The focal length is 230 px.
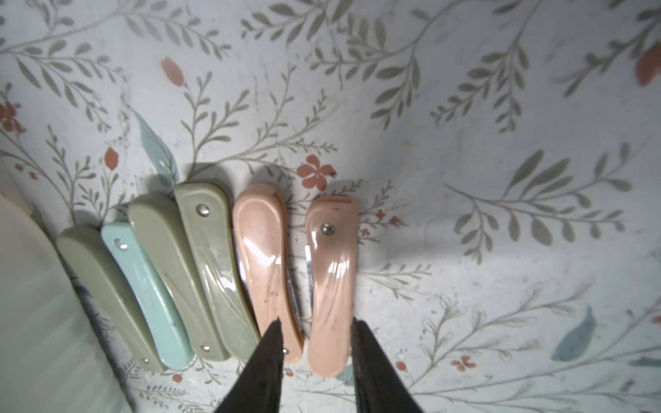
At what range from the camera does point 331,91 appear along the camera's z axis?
83mm

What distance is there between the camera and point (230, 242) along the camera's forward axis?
0.10 meters

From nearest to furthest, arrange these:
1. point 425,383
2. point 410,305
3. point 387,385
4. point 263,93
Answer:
point 387,385
point 263,93
point 410,305
point 425,383

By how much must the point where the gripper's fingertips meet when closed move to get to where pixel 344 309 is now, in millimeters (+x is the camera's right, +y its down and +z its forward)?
(10, -4, 13)

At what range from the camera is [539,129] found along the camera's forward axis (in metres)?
0.08

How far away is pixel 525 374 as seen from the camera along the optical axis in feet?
0.41

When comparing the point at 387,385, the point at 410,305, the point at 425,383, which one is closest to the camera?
the point at 387,385

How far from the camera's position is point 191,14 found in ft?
0.26

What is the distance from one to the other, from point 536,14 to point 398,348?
14.2 cm

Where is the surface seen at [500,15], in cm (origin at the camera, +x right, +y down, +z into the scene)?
(5.4, -5.3, 7.0)

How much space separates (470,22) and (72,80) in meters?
0.15

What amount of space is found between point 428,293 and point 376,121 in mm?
80

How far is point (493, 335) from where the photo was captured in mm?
117

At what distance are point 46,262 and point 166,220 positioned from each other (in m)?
0.08

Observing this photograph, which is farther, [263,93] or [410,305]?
[410,305]

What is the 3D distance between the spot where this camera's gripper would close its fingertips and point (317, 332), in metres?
0.02

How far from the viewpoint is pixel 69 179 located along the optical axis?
0.11 m

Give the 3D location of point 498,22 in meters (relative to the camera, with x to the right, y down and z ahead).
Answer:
(0.054, -0.051, 0.070)

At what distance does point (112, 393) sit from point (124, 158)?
0.545 feet

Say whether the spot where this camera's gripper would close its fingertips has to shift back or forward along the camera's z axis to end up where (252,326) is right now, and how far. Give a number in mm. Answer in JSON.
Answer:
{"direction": "forward", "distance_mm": 25}

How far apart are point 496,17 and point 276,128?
0.08m

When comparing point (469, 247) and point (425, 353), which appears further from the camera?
point (425, 353)

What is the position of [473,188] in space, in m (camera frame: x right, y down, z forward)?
(0.060, -0.005, 0.090)

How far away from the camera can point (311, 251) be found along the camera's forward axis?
0.324 ft

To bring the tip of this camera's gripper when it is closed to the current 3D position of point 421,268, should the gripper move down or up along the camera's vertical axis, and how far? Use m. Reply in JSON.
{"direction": "up", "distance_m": 0.022}

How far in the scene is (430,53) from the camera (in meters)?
0.07

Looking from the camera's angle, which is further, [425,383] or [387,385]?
[425,383]
